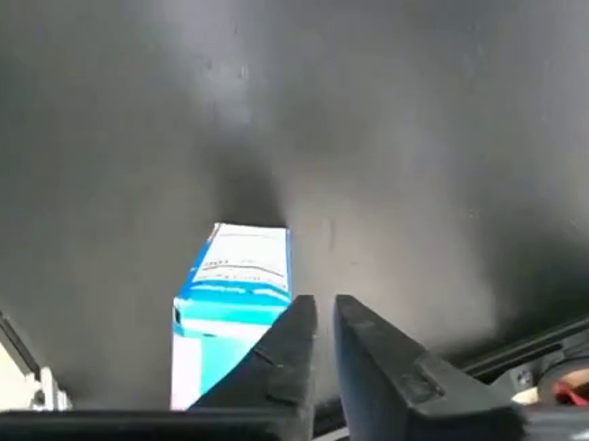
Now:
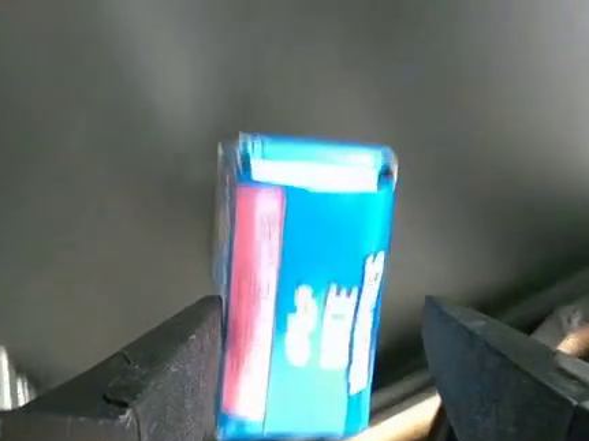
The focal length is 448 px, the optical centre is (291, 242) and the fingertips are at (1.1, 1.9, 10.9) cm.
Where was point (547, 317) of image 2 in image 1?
[500, 373]
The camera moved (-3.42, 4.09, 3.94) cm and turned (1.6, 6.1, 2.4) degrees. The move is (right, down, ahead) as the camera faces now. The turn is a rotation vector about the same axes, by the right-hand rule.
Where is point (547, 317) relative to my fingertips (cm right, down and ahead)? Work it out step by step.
Match in image 1: (500, 373)
Lens distortion: small
Without the rotation = (500, 373) rotated by (-1.6, -6.1, -2.4) degrees = (451, 373)
Disparity in x = 451 - 547 = -96 px
Pixels from centre = 451 - 291 = 160 px
Depth = (focal length * move right - pixels from centre * move ahead) / disparity = (448 * (-3.42) - 160 * 3.94) / (-96) = (-1532.16 - 630.4) / (-96) = -2162.56 / (-96) = 22.5 cm
Right of the camera = (x - centre x) * depth / focal length = (547 - 291) * 22.5 / 448 = 12.9 cm
Down from the camera = (y - centre y) * depth / focal length = (317 - 242) * 22.5 / 448 = 3.8 cm
Offset = (right, down, depth) - fingertips = (12.9, 3.8, 22.5) - (1.1, 1.9, 10.9) = (11.8, 1.9, 11.6) cm
Between the fingers? no
